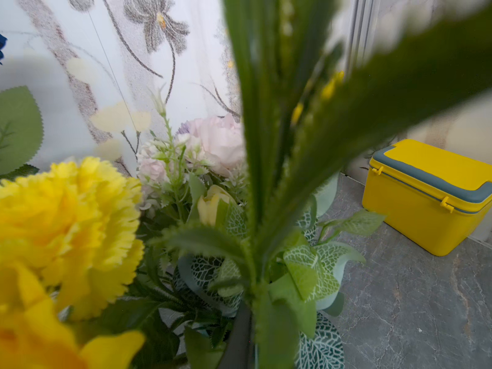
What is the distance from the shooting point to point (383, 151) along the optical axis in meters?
0.49

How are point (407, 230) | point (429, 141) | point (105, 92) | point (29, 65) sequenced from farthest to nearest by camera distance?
1. point (429, 141)
2. point (407, 230)
3. point (105, 92)
4. point (29, 65)

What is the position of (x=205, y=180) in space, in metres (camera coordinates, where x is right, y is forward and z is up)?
(-0.029, 0.151, 0.003)

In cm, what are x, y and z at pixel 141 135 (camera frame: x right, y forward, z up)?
(-19.6, 39.7, 8.6)

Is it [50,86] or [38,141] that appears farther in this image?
[50,86]

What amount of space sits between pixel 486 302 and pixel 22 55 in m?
0.80

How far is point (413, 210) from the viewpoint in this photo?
0.43 m

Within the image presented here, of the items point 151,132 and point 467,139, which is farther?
point 467,139

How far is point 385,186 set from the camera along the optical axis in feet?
1.55

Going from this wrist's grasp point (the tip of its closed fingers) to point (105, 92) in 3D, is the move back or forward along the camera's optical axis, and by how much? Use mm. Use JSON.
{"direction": "forward", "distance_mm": 246}

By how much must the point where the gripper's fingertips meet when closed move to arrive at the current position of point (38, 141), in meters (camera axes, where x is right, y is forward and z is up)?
(-0.179, 0.086, 0.083)

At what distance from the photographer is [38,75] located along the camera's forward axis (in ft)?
0.97

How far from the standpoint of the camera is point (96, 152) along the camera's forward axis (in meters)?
0.37

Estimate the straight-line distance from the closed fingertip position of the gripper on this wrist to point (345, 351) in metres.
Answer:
0.34

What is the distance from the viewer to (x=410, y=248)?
448mm

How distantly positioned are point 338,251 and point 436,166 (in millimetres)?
453

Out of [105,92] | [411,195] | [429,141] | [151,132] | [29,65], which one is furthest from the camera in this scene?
[429,141]

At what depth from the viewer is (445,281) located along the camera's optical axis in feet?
1.26

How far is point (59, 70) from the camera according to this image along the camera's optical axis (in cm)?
30.3

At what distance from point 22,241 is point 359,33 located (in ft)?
2.35

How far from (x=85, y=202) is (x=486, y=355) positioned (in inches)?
20.90

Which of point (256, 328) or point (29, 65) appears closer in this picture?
point (256, 328)

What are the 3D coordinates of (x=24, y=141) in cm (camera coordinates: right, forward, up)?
(-18.1, 17.7, 3.3)

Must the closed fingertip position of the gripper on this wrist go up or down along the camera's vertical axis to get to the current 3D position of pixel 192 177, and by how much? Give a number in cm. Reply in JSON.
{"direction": "up", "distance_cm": 5.5}

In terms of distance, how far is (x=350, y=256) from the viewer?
5.45 inches

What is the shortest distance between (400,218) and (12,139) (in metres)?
0.63

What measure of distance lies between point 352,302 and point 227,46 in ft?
1.71
